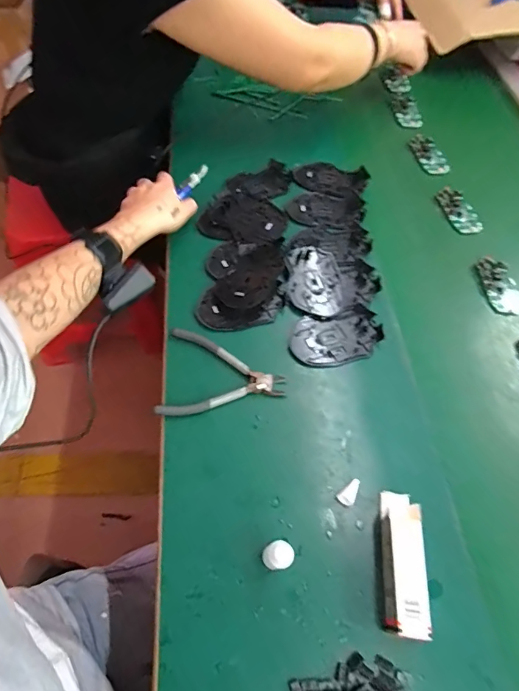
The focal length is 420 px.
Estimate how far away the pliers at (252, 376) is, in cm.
48.3
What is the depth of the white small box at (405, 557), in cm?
38.4
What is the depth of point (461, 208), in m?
0.654
